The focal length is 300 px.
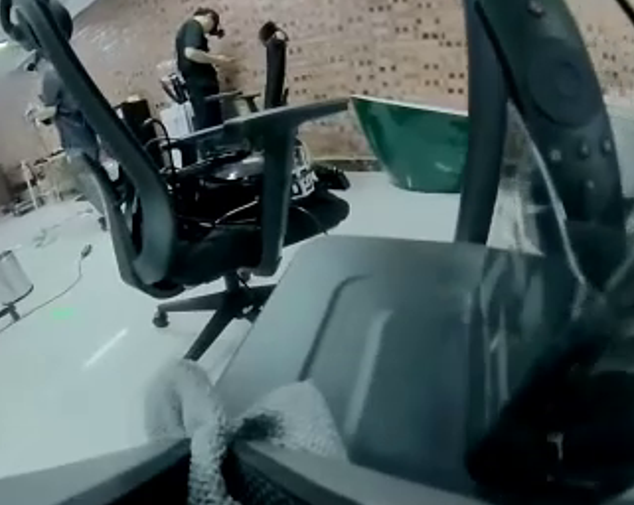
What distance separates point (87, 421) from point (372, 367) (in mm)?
976

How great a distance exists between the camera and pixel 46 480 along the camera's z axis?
0.040 m

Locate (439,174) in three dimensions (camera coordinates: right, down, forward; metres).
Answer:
(0.902, -0.568, 2.252)

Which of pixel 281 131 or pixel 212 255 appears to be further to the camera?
pixel 212 255

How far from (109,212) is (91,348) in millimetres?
720

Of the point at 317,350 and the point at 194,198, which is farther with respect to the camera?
the point at 194,198

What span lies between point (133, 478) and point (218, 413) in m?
0.039

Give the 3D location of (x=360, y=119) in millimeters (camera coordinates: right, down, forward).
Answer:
(354, -994, 2278)

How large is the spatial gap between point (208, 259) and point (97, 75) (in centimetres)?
418.0

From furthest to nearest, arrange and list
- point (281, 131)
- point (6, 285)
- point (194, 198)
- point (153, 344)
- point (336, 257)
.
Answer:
point (6, 285)
point (153, 344)
point (194, 198)
point (281, 131)
point (336, 257)

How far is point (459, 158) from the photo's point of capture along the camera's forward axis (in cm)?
215.6

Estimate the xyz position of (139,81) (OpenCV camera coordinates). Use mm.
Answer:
(-1936, -2127, 2931)

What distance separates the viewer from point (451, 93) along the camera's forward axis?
7.968 feet

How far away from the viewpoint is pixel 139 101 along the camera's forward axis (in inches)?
115.38

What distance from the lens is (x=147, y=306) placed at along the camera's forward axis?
1174 mm

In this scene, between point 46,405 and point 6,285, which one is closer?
point 46,405

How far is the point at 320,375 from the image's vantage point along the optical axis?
13.8cm

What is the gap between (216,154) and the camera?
0.862 meters

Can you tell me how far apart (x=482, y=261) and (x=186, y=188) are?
0.700m

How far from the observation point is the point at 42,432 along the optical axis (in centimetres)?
55.9

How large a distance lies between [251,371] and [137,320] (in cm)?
121.0

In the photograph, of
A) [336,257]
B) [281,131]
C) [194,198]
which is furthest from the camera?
[194,198]

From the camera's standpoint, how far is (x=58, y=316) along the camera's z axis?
1088mm
